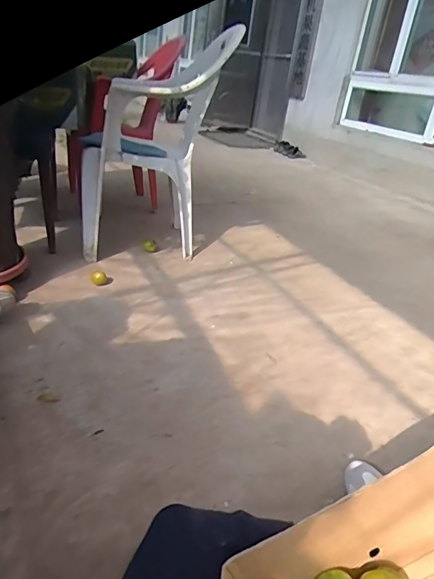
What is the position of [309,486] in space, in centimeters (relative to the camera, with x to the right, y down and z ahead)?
(18.9, 40.1, 87.1)

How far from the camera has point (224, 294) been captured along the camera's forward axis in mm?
1554

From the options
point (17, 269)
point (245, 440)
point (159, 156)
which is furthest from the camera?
point (159, 156)

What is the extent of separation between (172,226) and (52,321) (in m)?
1.105

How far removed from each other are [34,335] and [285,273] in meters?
1.055

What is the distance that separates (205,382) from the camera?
1077 millimetres

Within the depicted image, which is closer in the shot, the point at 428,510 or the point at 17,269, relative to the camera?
the point at 428,510

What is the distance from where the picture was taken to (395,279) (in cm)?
198.6

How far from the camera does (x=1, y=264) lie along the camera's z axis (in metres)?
1.311

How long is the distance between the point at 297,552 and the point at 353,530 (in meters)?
0.082

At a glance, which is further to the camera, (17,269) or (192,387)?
(17,269)

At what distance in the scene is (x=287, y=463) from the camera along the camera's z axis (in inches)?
35.72

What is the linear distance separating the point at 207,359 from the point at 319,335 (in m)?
0.400

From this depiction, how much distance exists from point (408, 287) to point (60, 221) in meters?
1.605

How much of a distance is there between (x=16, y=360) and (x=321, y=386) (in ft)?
2.608

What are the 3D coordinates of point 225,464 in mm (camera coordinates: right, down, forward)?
(17, 353, 862)

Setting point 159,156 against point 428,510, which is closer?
point 428,510

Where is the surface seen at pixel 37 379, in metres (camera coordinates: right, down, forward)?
(-0.440, 0.220, 1.048)

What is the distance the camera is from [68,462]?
2.665ft

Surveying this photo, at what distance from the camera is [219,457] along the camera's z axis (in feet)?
2.864

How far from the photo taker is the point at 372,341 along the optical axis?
54.44 inches

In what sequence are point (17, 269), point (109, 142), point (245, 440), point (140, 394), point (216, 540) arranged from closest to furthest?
1. point (216, 540)
2. point (245, 440)
3. point (140, 394)
4. point (17, 269)
5. point (109, 142)

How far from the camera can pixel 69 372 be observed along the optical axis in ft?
3.612
